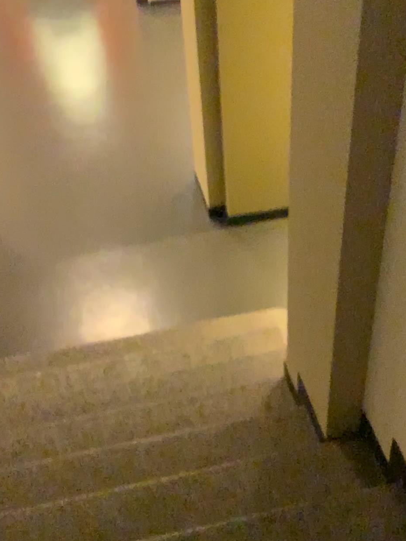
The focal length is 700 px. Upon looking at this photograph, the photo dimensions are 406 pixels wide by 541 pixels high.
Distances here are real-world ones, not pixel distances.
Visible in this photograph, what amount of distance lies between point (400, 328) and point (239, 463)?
0.90m

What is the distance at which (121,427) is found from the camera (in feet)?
9.98

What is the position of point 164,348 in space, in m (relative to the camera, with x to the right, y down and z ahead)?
(-0.22, 0.44, 3.94)

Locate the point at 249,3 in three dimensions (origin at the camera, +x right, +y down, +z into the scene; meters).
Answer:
(0.27, -1.55, 4.05)

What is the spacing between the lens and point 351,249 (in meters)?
2.08

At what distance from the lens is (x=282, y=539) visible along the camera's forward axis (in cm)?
215

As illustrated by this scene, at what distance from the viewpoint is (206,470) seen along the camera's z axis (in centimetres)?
259

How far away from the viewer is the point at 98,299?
15.1 feet

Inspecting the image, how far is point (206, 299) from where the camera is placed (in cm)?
454

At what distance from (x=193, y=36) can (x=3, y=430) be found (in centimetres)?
263

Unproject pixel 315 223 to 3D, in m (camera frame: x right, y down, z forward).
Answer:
(0.36, -0.15, 2.25)

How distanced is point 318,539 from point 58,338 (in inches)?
98.6

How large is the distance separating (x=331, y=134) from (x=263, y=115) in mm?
2717

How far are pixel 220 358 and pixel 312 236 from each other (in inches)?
57.4

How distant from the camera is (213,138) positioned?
459 centimetres

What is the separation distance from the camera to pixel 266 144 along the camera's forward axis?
4738 millimetres

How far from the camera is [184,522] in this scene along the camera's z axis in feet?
7.57
